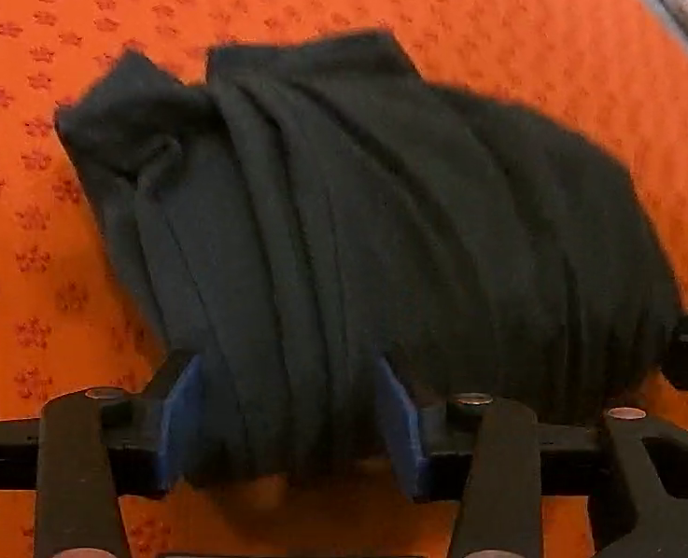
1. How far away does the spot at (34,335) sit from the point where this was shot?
190 mm
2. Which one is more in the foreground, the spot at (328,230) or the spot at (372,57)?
The spot at (328,230)
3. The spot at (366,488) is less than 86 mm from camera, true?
No
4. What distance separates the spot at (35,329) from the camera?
191 mm
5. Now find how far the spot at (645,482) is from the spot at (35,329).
171 mm
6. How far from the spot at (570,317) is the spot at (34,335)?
155 mm
